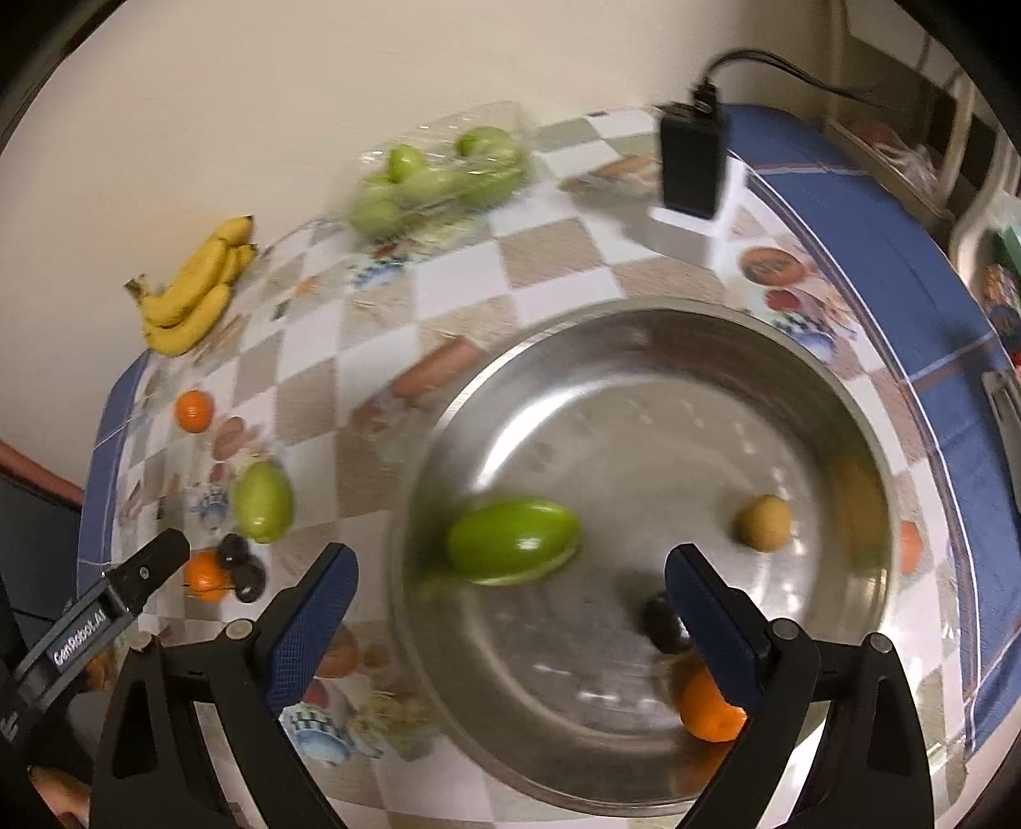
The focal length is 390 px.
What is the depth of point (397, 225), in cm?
28.9
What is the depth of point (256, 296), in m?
0.352
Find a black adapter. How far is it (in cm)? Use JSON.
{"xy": [693, 131], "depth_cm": 14.0}
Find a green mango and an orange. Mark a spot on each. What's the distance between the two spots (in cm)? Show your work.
Green mango: pixel (508, 542), depth ≈ 15.5 cm
Orange: pixel (193, 410), depth ≈ 27.0 cm
Difference in the image plane ≈ 29.5 cm
Depth difference = 27.0 − 15.5 = 11.5 cm
Total distance = √(difference in the image plane² + depth difference²) = √(29.5² + 11.5²) = 31.7 cm
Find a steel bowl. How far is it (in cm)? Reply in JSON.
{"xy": [650, 416], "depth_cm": 18.8}
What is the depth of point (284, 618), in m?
0.069
